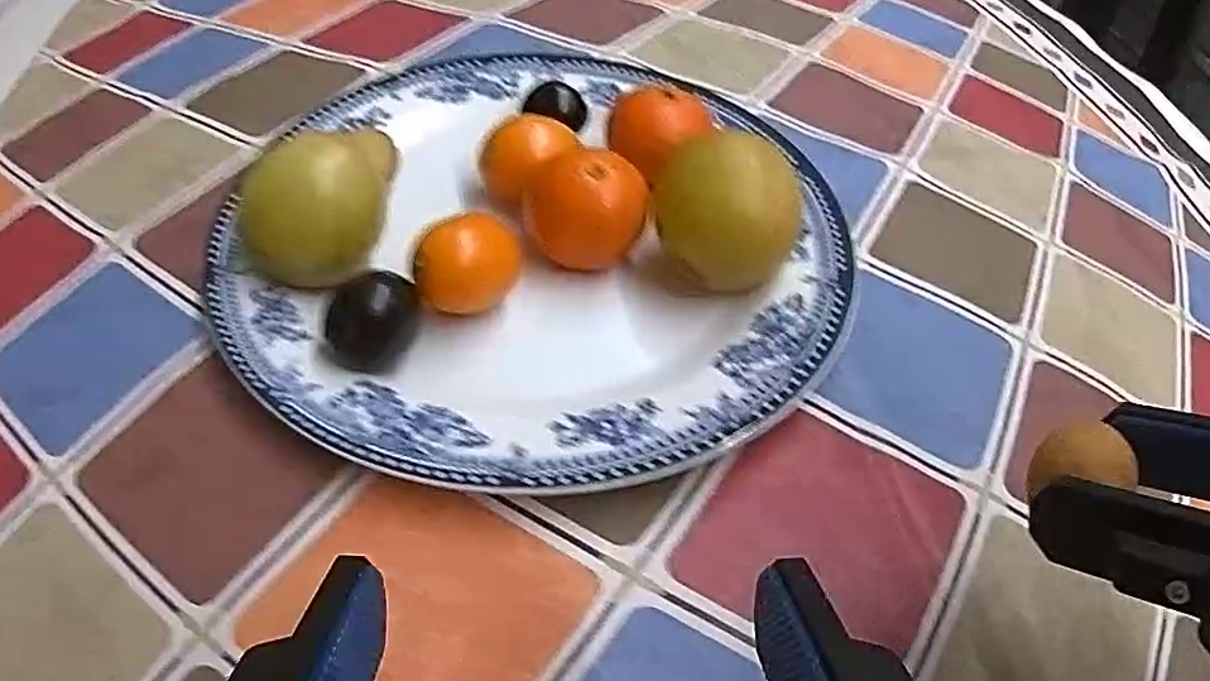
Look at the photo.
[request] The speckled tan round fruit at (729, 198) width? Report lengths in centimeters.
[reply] About 4.6 cm across.
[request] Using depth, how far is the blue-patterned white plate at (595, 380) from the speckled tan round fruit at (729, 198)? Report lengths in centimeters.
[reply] Around 6.6 cm.
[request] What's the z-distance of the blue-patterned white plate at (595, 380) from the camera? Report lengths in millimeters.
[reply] Roughly 222 mm.
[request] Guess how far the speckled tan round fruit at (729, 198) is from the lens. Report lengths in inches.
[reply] Close to 8.7 in.
